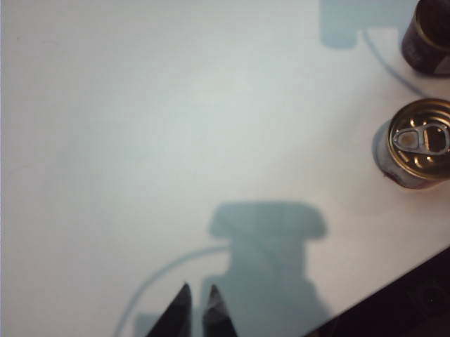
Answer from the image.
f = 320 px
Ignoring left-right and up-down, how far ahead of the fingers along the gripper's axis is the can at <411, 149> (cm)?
Close to 12.0 cm.
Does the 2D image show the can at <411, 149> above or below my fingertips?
In the 2D image, the can at <411, 149> is above the fingertips.
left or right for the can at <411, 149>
Right, I think.
